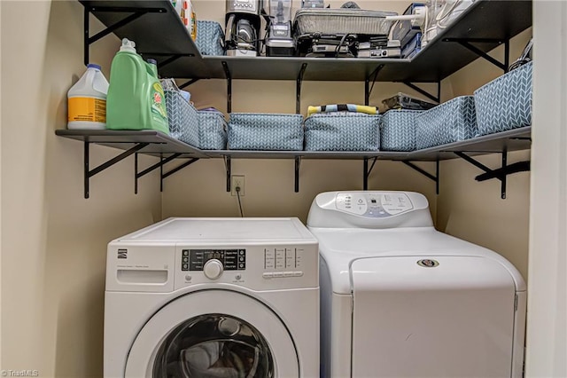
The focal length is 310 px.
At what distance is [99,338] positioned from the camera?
1.29 metres

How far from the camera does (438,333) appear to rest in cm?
101

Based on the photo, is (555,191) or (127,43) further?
(127,43)

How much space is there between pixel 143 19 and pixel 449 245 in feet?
5.06

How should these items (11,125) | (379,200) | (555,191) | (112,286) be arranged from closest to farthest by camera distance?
(555,191)
(11,125)
(112,286)
(379,200)

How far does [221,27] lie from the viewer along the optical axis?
70.2 inches

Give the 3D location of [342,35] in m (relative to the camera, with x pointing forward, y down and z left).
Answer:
(1.64, -0.82, -0.32)

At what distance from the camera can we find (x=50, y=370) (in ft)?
3.19

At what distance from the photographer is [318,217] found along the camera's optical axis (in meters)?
1.60

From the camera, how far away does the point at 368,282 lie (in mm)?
999

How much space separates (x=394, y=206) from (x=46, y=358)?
1549 millimetres

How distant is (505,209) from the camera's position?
1401 mm

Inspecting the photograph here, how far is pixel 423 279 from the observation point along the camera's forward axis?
1.01m

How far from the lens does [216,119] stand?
1.58m

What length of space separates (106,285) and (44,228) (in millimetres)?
253

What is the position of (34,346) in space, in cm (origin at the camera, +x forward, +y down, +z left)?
(90, 47, 74)

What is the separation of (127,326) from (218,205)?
1022 millimetres

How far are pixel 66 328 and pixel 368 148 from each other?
58.7 inches

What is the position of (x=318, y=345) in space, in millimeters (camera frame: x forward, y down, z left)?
(1031, 529, -118)

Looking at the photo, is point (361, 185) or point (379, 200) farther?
point (361, 185)

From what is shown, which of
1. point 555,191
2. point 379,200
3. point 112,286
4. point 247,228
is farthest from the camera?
point 379,200

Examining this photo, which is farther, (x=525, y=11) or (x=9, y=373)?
(x=525, y=11)

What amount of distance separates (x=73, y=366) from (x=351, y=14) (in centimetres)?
199
